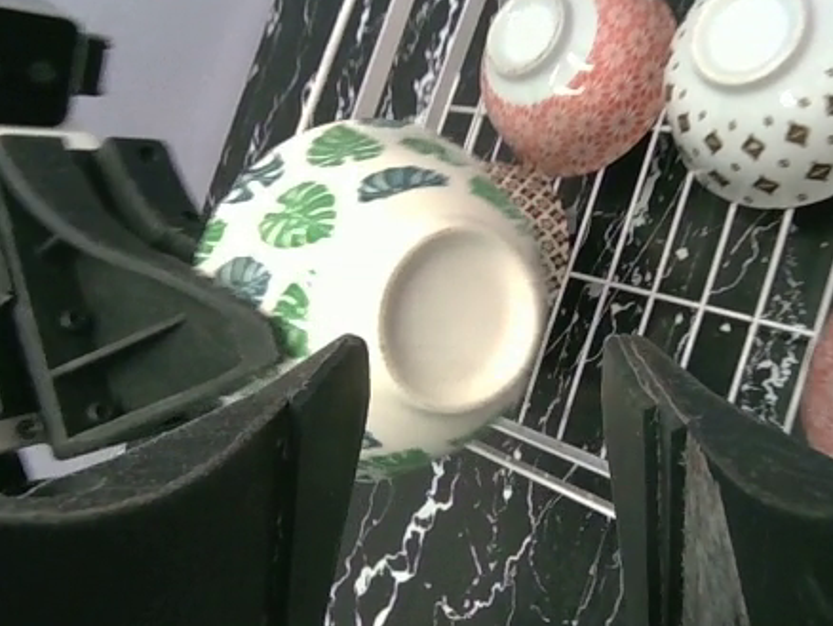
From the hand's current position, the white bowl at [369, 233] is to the left.
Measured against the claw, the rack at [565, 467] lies right.
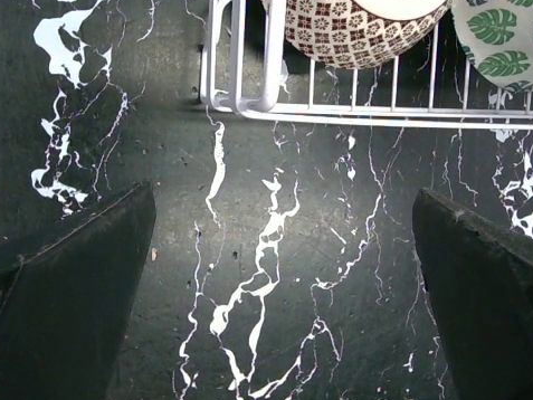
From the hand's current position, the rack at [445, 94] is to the right.
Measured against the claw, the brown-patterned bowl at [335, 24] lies right.
